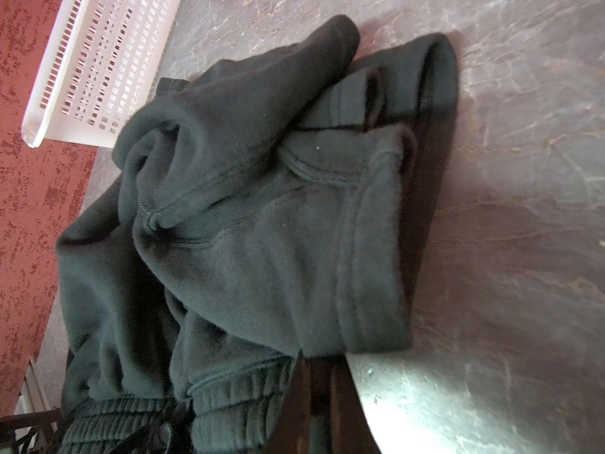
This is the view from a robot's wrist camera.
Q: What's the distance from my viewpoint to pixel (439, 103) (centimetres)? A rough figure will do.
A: 14
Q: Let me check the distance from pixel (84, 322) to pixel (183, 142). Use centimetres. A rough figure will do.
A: 16
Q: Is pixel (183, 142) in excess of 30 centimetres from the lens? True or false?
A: False
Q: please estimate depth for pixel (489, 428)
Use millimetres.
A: 108
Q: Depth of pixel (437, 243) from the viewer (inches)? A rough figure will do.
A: 5
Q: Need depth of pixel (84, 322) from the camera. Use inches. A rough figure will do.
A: 8
